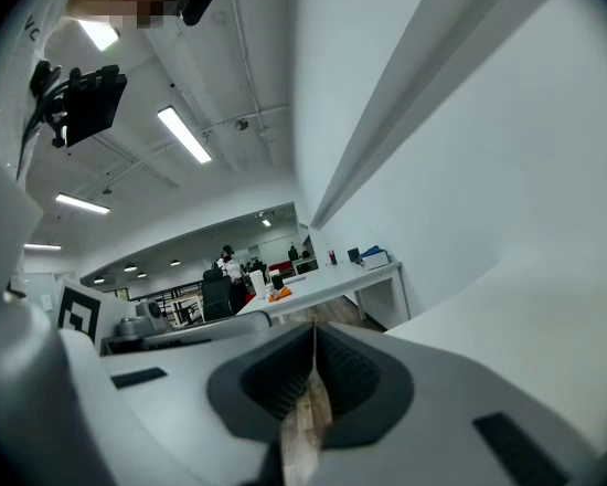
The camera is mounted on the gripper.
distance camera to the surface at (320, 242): 11.4 feet
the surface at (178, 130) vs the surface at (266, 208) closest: the surface at (178, 130)
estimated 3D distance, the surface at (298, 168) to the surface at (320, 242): 5.1 feet
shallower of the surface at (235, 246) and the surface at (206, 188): the surface at (206, 188)
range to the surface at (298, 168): 9.1 feet
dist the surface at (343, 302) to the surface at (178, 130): 11.4 feet
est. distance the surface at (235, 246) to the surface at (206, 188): 6.0 feet
